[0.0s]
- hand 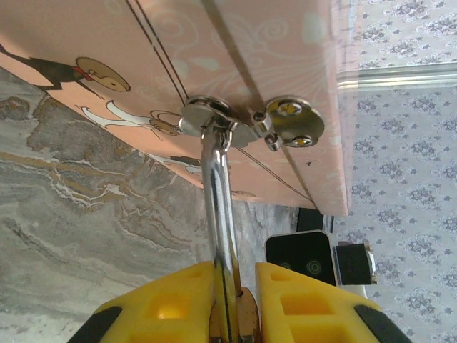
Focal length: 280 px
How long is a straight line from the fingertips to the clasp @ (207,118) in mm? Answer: approx. 56 millimetres
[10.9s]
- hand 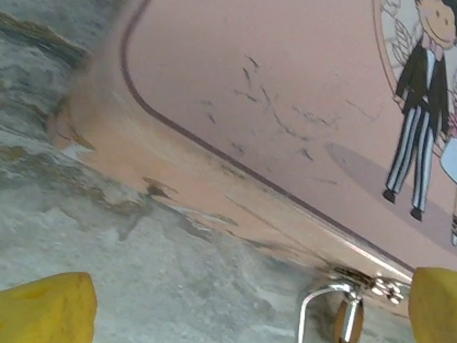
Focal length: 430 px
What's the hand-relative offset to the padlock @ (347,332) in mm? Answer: right 49 millimetres, then down 109 millimetres, then forward 80 millimetres
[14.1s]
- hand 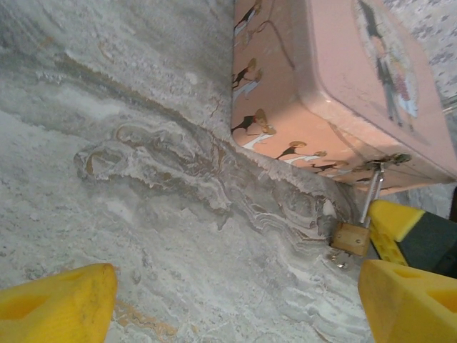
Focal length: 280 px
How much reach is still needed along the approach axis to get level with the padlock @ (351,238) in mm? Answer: approx. 134 millimetres
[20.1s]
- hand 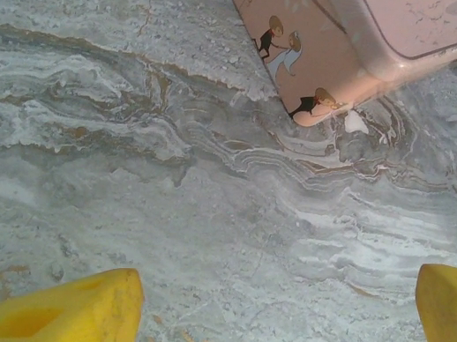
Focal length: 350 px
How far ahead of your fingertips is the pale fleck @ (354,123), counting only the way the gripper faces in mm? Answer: approx. 166 millimetres
